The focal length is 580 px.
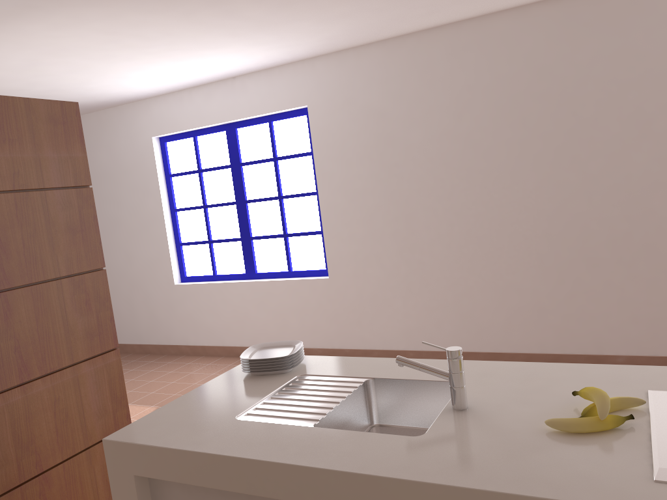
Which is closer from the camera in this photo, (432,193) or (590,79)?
(590,79)

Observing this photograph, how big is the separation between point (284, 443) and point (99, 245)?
5.60 ft

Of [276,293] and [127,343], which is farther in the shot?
[127,343]

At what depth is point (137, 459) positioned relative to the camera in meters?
1.65

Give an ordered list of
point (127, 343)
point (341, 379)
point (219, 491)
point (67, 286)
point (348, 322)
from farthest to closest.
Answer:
point (127, 343) → point (348, 322) → point (67, 286) → point (341, 379) → point (219, 491)

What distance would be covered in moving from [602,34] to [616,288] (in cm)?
164

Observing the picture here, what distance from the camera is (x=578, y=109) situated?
3.80m

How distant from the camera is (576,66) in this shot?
12.3 feet

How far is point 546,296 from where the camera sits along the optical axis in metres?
4.07

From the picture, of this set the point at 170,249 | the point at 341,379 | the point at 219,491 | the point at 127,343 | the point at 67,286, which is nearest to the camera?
the point at 219,491

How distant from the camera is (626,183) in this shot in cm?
373

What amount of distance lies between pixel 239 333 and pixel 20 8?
129 inches

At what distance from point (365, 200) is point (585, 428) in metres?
3.34

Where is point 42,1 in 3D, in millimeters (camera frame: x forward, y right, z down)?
(2756, -1387, -1185)

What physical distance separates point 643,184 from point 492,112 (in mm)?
1086

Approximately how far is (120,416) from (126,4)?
6.79ft

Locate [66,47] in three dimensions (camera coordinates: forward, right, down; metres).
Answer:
(3.53, -1.64, -1.24)

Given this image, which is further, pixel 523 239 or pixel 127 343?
pixel 127 343

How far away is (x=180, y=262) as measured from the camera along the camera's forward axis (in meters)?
5.70

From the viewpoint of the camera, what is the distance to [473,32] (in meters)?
4.02

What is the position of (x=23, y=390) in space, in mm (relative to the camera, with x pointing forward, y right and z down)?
(2409, -1294, 588)

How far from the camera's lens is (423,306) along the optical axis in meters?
4.50

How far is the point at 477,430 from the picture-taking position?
1.46 metres
